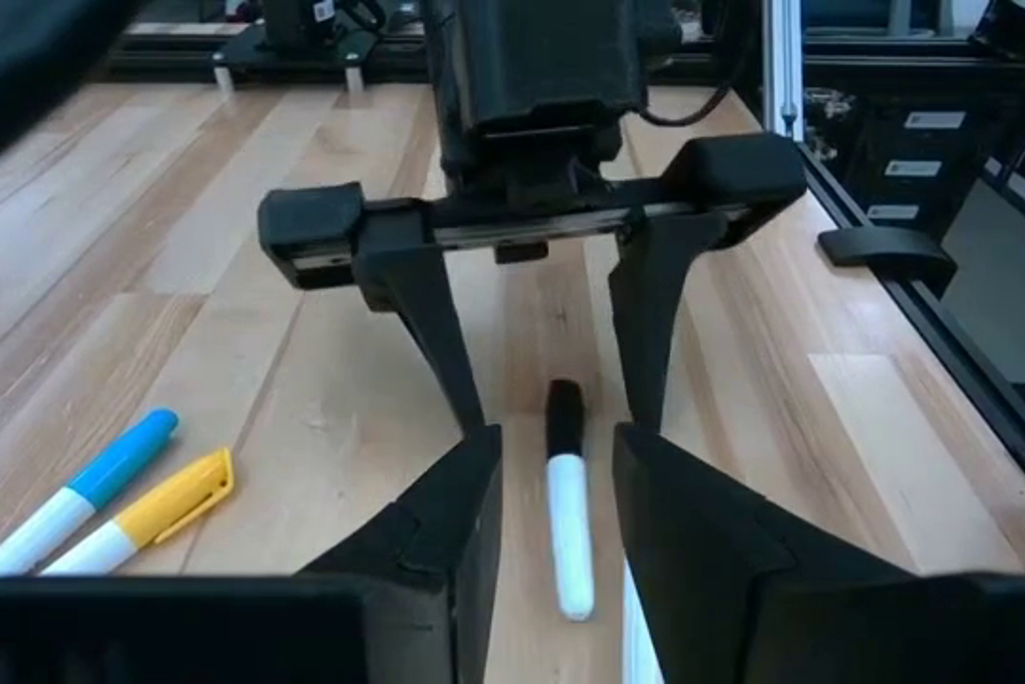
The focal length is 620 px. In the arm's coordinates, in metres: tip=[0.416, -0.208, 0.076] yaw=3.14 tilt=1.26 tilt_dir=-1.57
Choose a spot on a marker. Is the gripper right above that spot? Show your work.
Marker: pixel (133, 449)
Where the gripper would land: (552, 672)
Gap right in the image ≈ -0.137 m
Gap up in the image ≈ 0.066 m
Image right, in the arm's axes = (cos(yaw), sin(yaw)) = (cos(3.14), sin(3.14)) = (-1.000, 0.002)
Image up, in the arm's axes = (-sin(yaw), cos(yaw)) = (-0.002, -1.000)
Move = gap right × image right + gap up × image up = -0.137 × (-1.000, 0.002) + 0.066 × (-0.002, -1.000) = (0.137, -0.066) m
New position = tip + move = (0.416, -0.208) + (0.137, -0.066) = (0.553, -0.274) m
Length of the move = √(0.137² + (-0.066)²) = 0.152 m
Lined up (within 0.02 m)? 0.152 ≥ 0.02, so no
